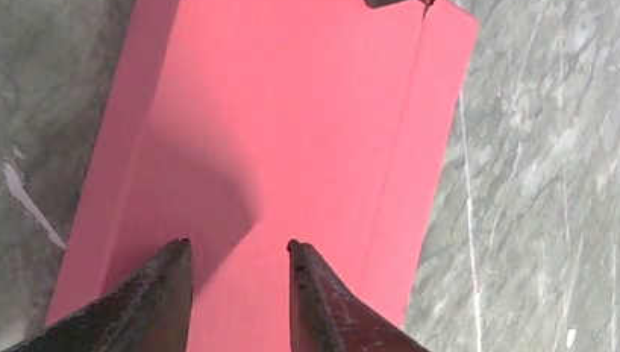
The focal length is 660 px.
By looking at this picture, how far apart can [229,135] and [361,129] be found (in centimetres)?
4.3

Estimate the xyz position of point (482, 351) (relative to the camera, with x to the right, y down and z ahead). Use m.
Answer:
(0.075, 0.076, 0.291)

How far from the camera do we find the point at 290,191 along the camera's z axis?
0.554 ft

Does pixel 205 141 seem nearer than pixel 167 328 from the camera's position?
No

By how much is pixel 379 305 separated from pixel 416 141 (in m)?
0.050

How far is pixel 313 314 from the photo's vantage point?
10.1cm

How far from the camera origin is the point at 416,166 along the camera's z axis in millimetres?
197

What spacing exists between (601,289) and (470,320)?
4.75 inches

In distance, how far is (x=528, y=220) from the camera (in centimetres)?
30.1

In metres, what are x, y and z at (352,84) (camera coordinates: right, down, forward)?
(0.011, -0.024, 0.177)

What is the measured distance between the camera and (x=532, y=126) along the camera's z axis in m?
0.293

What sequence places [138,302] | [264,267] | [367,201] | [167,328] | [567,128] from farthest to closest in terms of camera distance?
[567,128] → [367,201] → [264,267] → [167,328] → [138,302]

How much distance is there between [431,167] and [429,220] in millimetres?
56

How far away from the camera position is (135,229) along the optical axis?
0.141 m

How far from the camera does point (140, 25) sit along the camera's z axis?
15.3 cm

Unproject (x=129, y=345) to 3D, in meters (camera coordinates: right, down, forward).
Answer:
(-0.025, 0.024, 0.089)

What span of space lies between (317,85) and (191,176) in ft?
0.139

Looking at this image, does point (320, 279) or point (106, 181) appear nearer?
point (320, 279)

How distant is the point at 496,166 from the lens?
0.278 meters

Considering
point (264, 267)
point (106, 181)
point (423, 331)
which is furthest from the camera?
point (423, 331)

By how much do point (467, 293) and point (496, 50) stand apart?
0.326 feet

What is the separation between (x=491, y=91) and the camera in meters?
0.268
